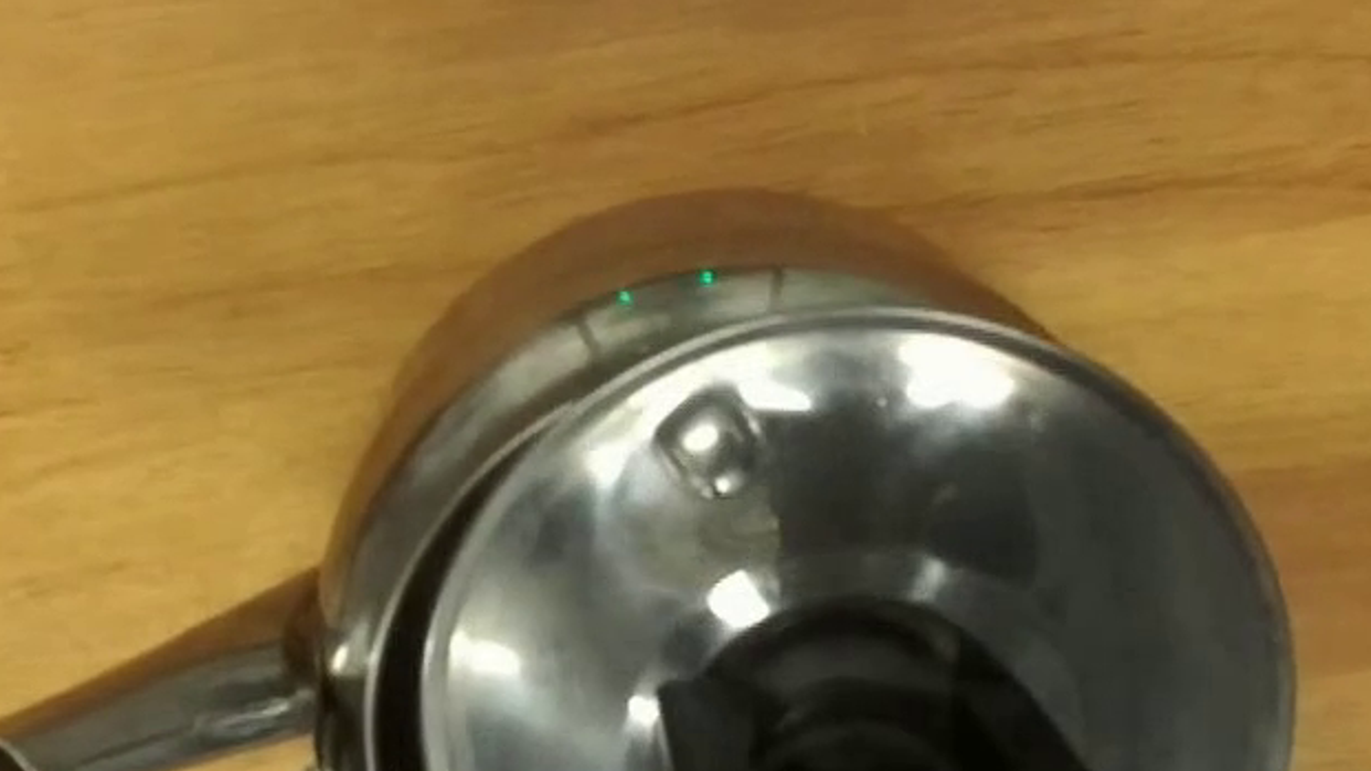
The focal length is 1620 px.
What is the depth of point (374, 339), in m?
0.25
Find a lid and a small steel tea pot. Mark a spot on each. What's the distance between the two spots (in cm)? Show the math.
Lid: at (899, 458), depth: about 16.2 cm
Small steel tea pot: at (734, 425), depth: about 16.2 cm
Gap across the image: about 1.7 cm
Depth gap = 16.2 - 16.2 = 0.0 cm
Distance = sqrt(gap across the image^2 + depth gap^2) = sqrt(1.7^2 + 0.0^2) = 1.7 cm
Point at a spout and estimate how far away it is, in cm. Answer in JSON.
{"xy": [252, 690], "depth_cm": 19.6}
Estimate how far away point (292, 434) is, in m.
0.26
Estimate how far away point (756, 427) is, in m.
0.16
